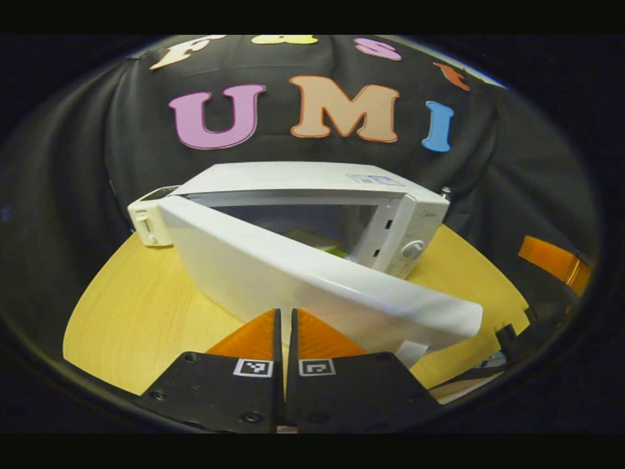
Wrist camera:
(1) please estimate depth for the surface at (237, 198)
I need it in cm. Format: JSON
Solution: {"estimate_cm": 22.2}
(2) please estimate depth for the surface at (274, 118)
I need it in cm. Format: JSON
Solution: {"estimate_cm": 50.9}
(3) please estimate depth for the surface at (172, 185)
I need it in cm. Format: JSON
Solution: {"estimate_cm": 59.1}
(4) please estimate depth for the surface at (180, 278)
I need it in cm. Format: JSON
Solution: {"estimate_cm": 39.6}
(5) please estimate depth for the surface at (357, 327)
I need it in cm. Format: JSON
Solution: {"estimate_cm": 12.9}
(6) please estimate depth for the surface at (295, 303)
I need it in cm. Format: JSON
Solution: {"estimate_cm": 15.3}
